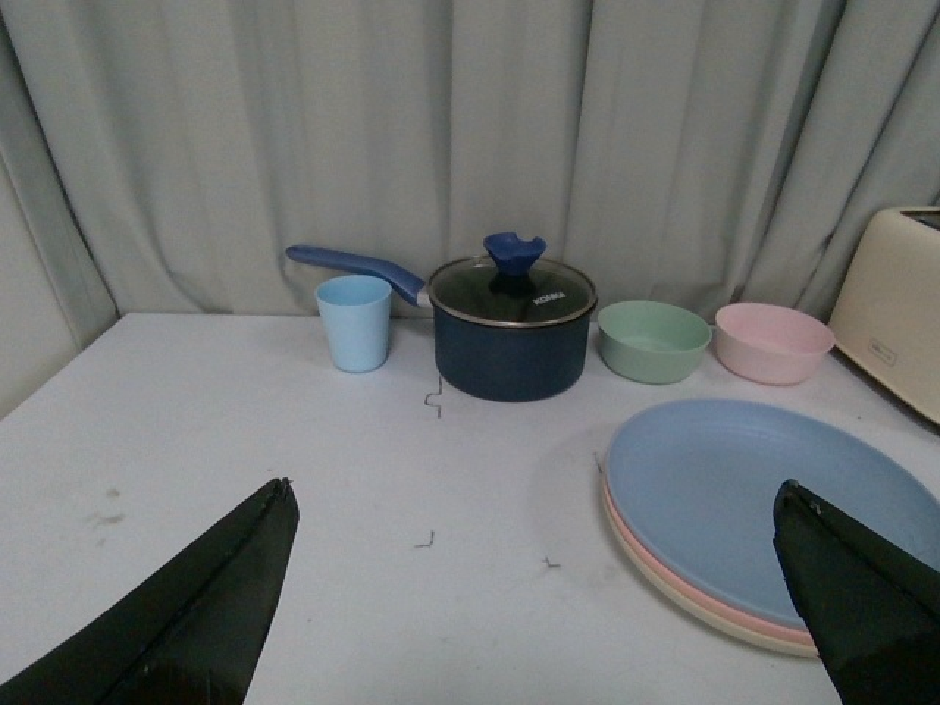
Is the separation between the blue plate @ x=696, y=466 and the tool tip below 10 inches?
No.
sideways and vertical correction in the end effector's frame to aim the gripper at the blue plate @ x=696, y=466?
Right 7.1 inches and down 9.8 inches.
